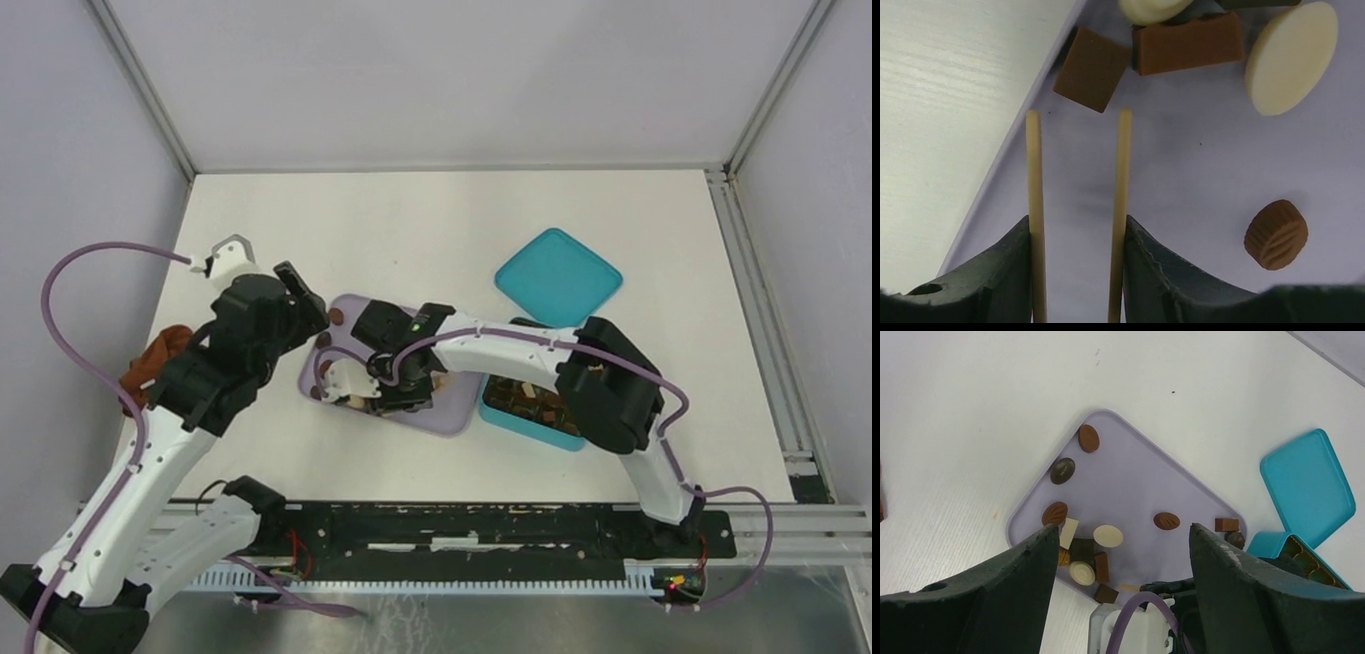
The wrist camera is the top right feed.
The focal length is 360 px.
How wide do my fingers need to spread to hold the caramel square at column 1091, row 68 in centimeters? Just the number.
=> 2
depth of the caramel square at column 1091, row 68
Measure in centimeters. Just the number.
=> 12
